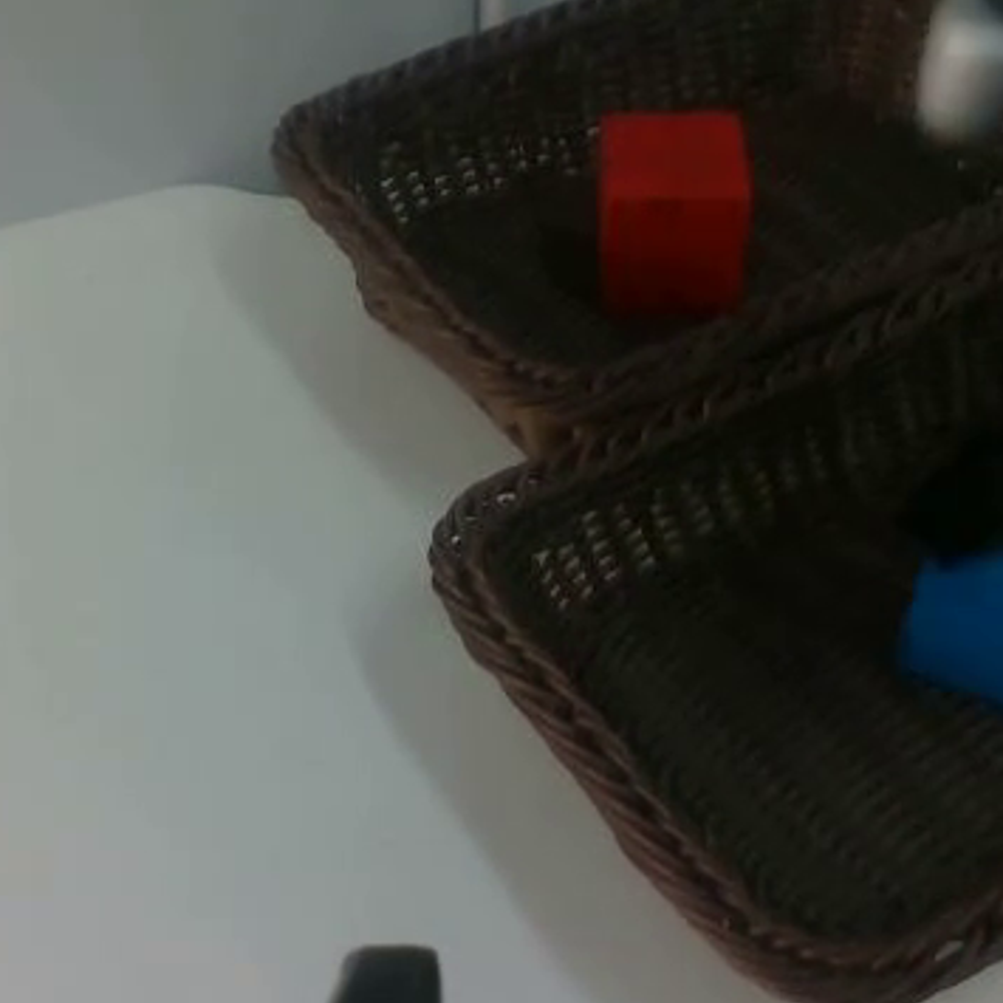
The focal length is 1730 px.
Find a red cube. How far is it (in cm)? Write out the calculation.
Location: (676, 196)
Edge pixels: (675, 114), (675, 312)
Size in pixels = 312 − 114 = 198 px
Actual size ≈ 6.8 cm
Depth = focal length × actual size / size in pixels = 1730 × 6.8 / 198 = 59.4 cm
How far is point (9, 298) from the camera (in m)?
0.669
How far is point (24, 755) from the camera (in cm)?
53.0
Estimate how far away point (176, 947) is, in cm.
48.5
